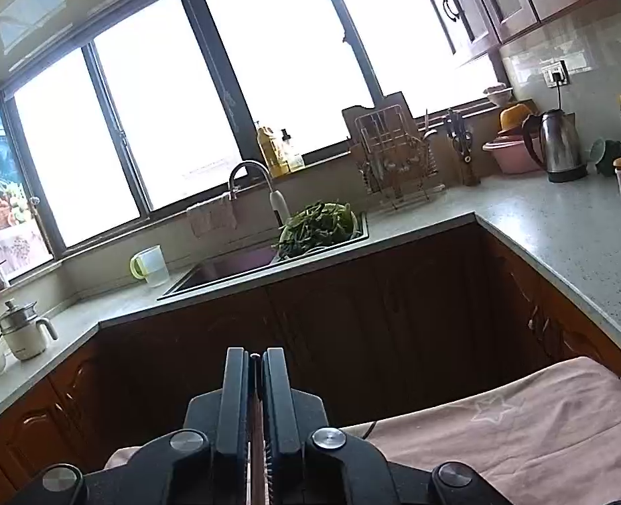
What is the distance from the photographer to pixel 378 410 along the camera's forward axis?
1.432 metres

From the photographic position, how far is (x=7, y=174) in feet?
6.156

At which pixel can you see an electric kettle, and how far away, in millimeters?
(553, 145), 1127 millimeters

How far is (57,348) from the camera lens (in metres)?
1.244

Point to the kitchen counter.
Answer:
(610, 262)

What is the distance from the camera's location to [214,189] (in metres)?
1.999

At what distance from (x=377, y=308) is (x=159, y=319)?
30.01 inches

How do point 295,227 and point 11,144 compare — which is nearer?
point 295,227

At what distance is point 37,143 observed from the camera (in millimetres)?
2035

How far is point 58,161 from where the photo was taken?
2.059m

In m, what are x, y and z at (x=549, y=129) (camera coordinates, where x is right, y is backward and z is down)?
(0.781, -1.124, -0.385)

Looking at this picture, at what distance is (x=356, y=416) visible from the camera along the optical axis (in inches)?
57.08

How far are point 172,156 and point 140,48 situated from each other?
633mm

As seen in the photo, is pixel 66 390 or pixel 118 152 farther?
pixel 118 152

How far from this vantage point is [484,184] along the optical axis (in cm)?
144.9

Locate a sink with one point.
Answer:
(228, 265)

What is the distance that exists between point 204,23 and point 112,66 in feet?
1.906

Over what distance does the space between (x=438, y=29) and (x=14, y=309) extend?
206.4cm

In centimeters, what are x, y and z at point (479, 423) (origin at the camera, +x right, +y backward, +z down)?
(22.5, -47.2, 21.7)

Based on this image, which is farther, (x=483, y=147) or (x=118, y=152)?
(x=118, y=152)
